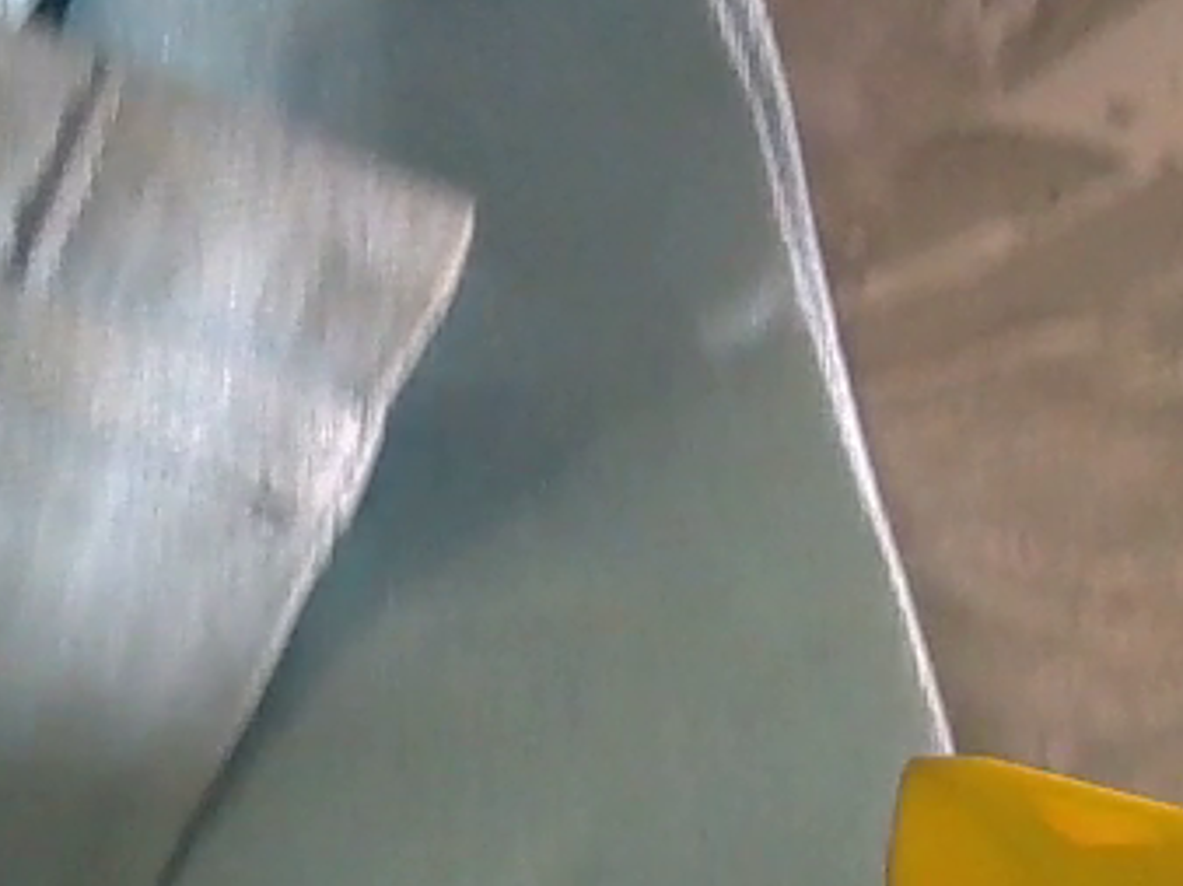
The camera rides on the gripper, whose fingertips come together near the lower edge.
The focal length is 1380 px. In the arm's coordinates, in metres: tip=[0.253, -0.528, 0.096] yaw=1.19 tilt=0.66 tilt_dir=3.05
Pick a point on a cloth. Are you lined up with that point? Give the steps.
Cloth: at (582, 646)
Going straight down, the gripper lands at: (535, 741)
Gap right in the image ~ 0.005 m
Gap up in the image ~ 0.011 m
Image right, in the arm's axes = (cos(yaw), sin(yaw)) = (cos(1.19), sin(1.19)) = (0.372, 0.928)
Image up, in the arm's axes = (-sin(yaw), cos(yaw)) = (-0.928, 0.372)
Move = gap right * image right + gap up * image up = 0.005 * (0.372, 0.928) + 0.011 * (-0.928, 0.372) = (-0.008, 0.009) m
New position = tip + move = (0.253, -0.528) + (-0.008, 0.009) = (0.245, -0.519) m
Distance to move = sqrt((-0.008)**2 + 0.009**2) = 0.012 m
Lined up (within 0.02 m)? 0.012 < 0.02, so yes
